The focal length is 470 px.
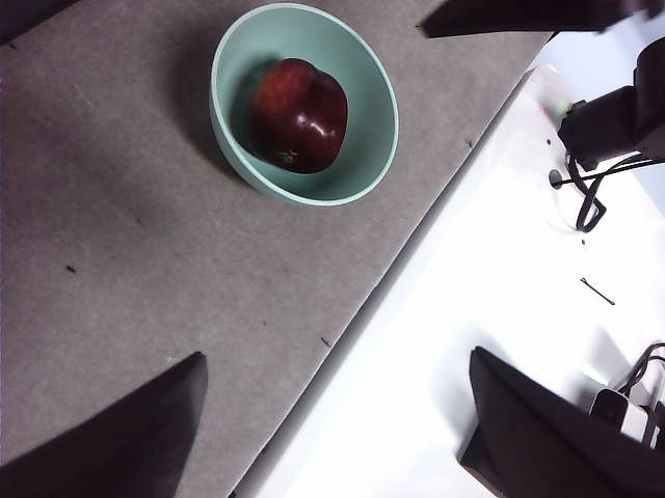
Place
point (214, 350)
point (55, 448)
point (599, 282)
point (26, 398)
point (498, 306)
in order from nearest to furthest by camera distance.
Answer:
point (55, 448), point (26, 398), point (214, 350), point (498, 306), point (599, 282)

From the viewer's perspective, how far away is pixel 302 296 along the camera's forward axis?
315 millimetres

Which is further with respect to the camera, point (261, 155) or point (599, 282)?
point (599, 282)

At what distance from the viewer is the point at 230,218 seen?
29.7cm

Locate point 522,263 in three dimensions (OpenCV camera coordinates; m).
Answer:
(0.162, 0.012, 0.421)

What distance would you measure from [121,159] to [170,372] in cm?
20.0

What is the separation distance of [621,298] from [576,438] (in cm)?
48.1

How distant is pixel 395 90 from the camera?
14.86 inches

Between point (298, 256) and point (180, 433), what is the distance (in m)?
0.216

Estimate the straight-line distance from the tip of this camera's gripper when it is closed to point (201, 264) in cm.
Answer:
18.4

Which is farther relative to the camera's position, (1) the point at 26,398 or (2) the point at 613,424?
(2) the point at 613,424

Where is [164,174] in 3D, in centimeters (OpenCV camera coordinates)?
(-10.4, -4.5, 28.1)

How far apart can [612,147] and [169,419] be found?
1.473ft

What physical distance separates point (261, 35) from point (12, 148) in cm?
15.1

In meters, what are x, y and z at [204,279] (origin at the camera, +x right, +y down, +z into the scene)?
(-0.082, 0.018, 0.285)

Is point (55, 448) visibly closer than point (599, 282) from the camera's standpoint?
Yes

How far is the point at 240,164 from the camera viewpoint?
0.855 feet

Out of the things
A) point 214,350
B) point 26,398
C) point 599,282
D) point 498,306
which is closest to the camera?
point 26,398

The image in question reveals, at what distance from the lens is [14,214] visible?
241 mm

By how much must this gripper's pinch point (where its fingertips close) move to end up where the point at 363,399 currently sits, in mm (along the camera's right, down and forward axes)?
(15, 75, 203)

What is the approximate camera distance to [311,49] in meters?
0.311

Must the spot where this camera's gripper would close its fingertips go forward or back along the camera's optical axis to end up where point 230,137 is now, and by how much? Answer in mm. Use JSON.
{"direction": "forward", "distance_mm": 125}

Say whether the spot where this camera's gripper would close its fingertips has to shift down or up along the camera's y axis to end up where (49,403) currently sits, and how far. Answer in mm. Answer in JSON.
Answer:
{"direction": "down", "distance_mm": 48}

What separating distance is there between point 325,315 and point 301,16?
0.190 meters

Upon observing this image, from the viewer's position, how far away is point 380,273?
0.348 meters

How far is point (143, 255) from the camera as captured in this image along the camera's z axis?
0.884ft

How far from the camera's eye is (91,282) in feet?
0.836
